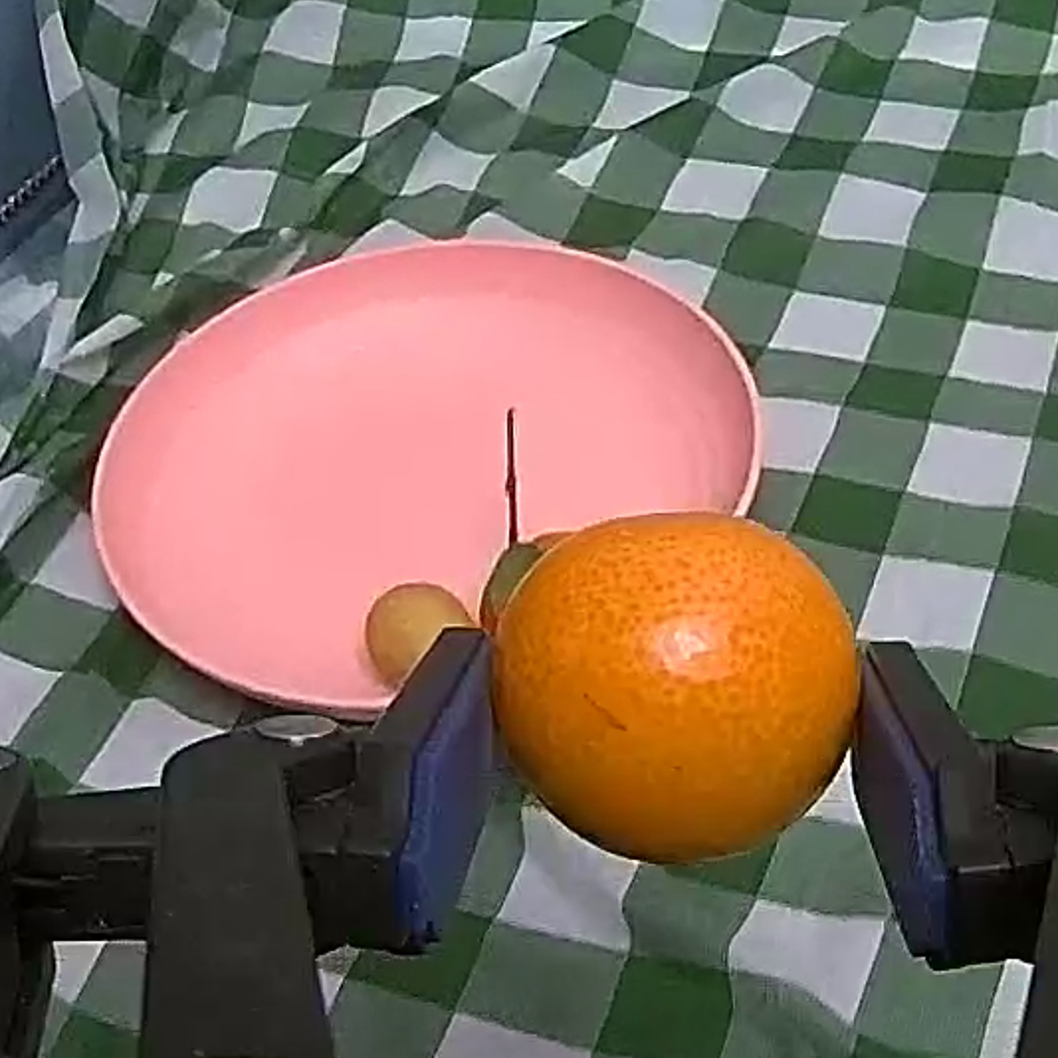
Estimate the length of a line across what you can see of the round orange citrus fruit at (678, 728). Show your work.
Physical size: about 3.3 cm
Edges: (665, 515), (687, 861)
Size in pixels = sqrt((687 - 665)^2 + (861 - 515)^2) = 347 px
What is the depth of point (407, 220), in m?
0.559
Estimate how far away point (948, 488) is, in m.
0.438
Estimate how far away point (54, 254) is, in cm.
54.8
